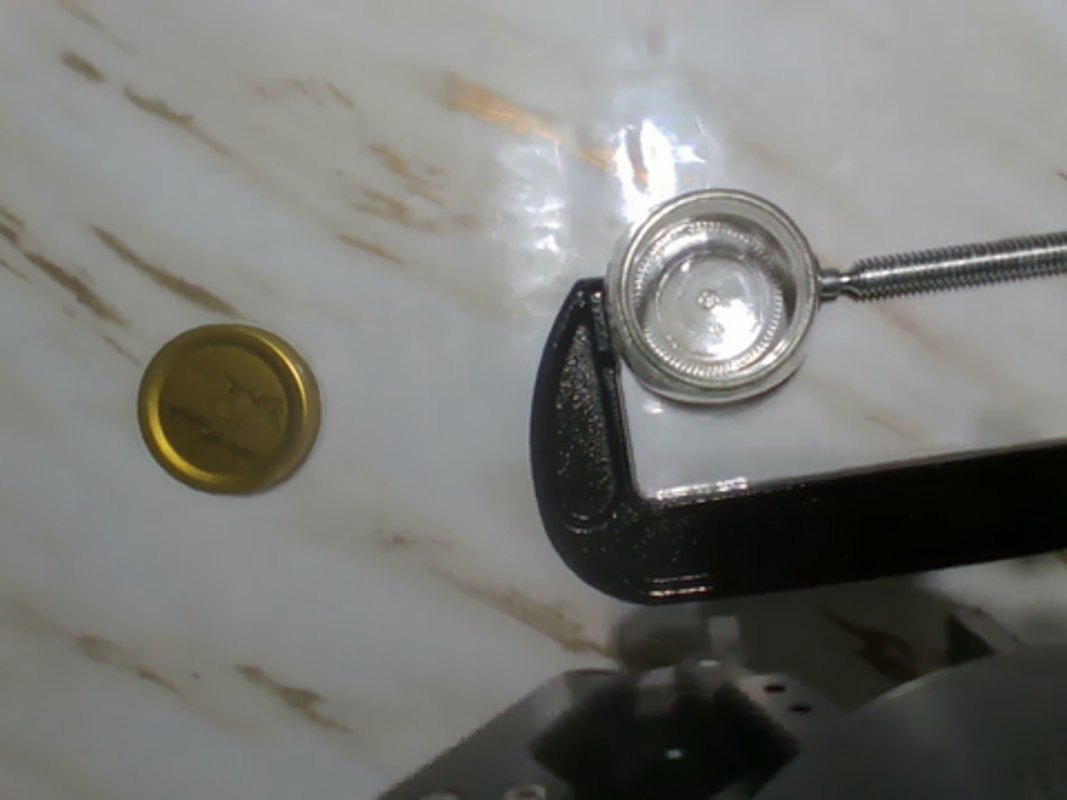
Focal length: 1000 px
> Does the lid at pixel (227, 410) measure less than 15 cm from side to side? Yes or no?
Yes
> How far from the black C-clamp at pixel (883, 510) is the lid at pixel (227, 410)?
I'd say 27.6 cm.
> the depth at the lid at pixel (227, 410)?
It's about 41.8 cm away.
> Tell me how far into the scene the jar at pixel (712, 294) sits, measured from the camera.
Roughly 42.5 cm from the viewpoint.
